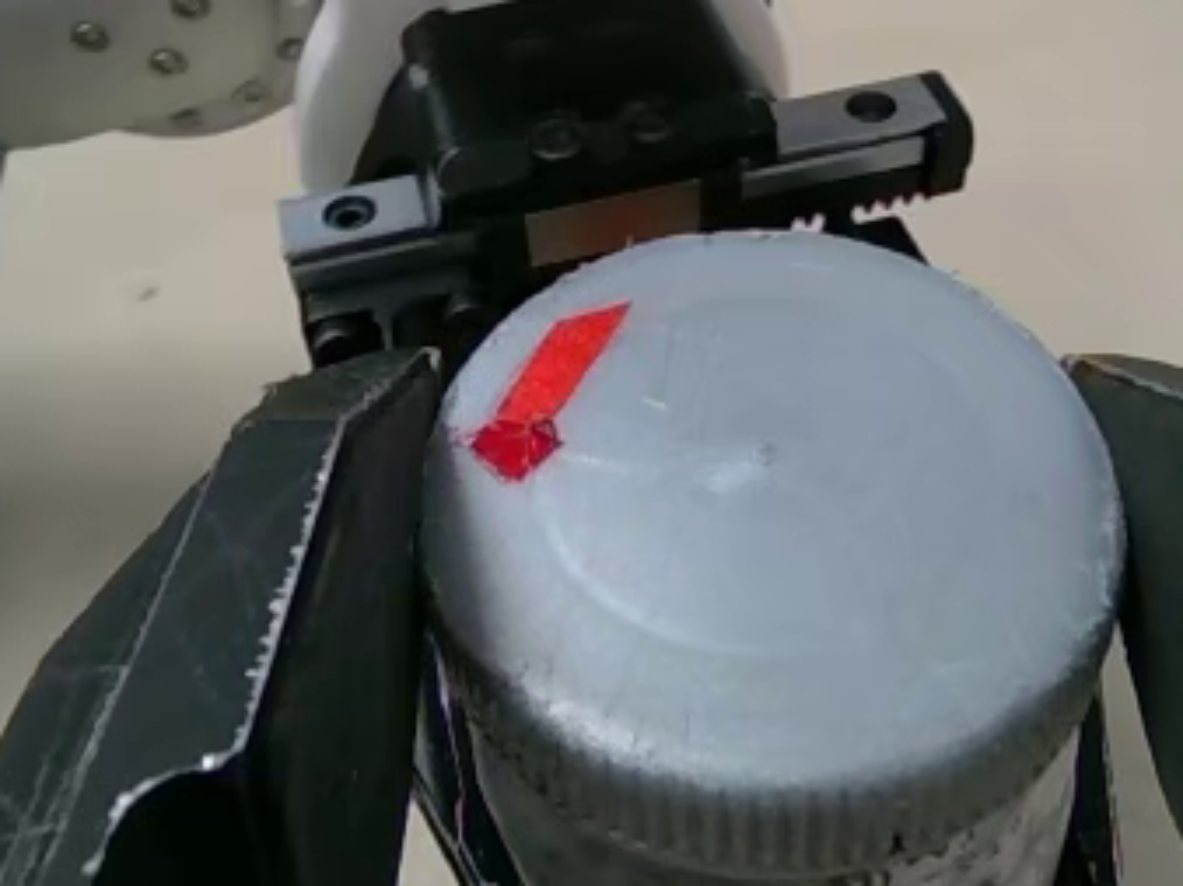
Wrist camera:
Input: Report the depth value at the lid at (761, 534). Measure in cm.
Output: 8.7 centimetres
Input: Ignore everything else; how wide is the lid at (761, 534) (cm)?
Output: 4.4 centimetres
